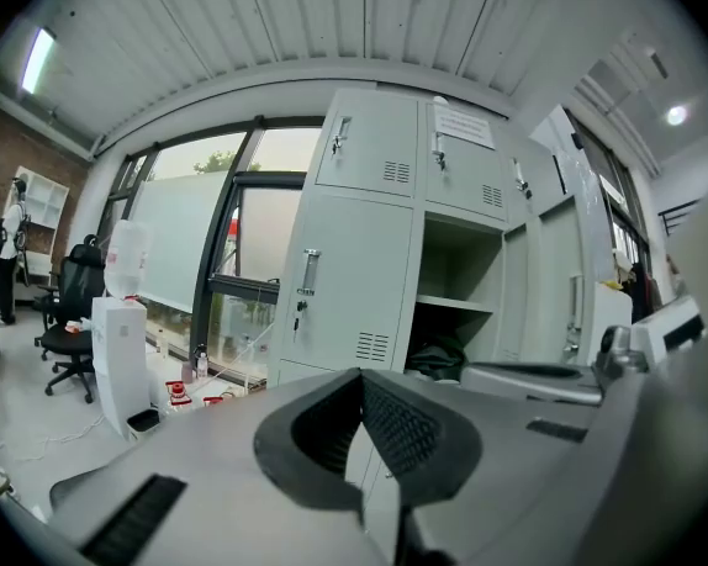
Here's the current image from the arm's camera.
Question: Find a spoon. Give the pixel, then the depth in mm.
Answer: The camera can't see the spoon from here.

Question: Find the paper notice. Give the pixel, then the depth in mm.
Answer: <464, 122>, 451 mm

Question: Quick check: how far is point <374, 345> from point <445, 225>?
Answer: approximately 380 mm

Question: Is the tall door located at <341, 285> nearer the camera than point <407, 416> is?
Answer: no

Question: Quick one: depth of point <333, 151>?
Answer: approximately 435 mm

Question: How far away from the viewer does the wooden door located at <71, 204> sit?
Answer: I can't find the wooden door in this picture.

